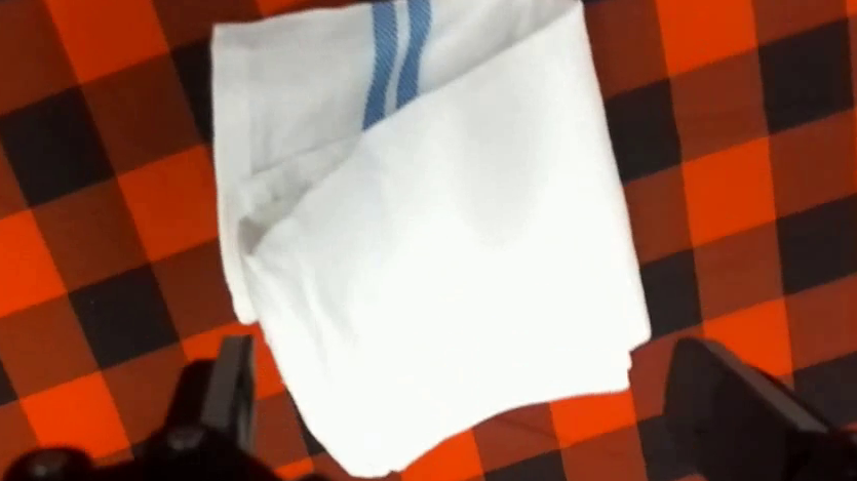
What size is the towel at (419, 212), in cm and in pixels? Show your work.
Real size ≈ 19.9 cm
Edge pixels: (376, 2), (464, 429)
Apparent size = sqrt((464 - 376)^2 + (429 - 2)^2) = 436 px
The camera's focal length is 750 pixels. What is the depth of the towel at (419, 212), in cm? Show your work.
Distance from the camera = focal length * real size / apparent size = 750 * 19.9 / 436 = 34.2 cm
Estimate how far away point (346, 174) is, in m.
0.313
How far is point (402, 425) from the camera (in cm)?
36.2
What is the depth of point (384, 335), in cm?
34.8
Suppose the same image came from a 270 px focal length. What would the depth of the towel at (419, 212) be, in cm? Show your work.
Distance from the camera = focal length * real size / apparent size = 270 * 19.9 / 436 = 12.3 cm
